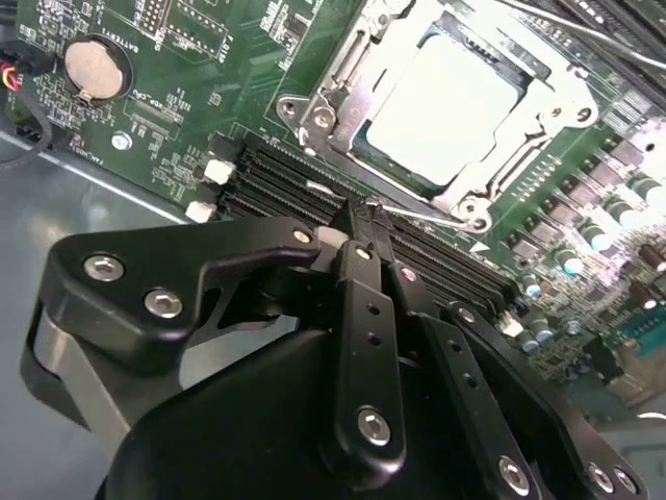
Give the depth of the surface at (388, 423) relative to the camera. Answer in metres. 0.065 m
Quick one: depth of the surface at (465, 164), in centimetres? 15.7 cm
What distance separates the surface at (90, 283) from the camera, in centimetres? 6.6 cm
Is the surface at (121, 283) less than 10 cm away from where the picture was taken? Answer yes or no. yes
